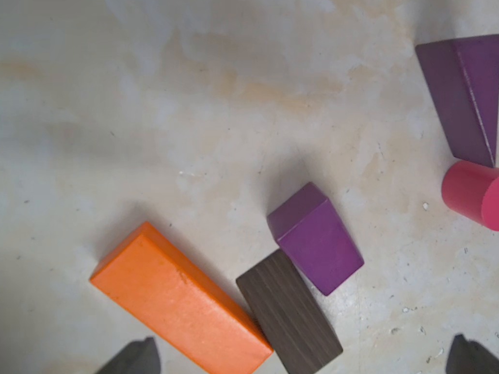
Input: On a slide of this picture viewed from its reverse side, which way from the orange bar is the pink cylinder at column 484, row 192, left or right?
Output: Left.
Input: If the image is turned a quarter turn clockwise, does the small purple block at column 306, row 227 end up lower or higher than the orange bar?
Output: Lower.
Input: A caption banner slides in from one edge of the photo. From which edge, top or bottom, must it come to cover the pink cylinder at column 484, row 192 before the orange bar?
Output: Top.
Input: If the pink cylinder at column 484, row 192 stays put and the small purple block at column 306, row 227 is nudged so they separate, which way is the small purple block at column 306, row 227 nudged, left or right, as the camera sees it?
Output: Left.
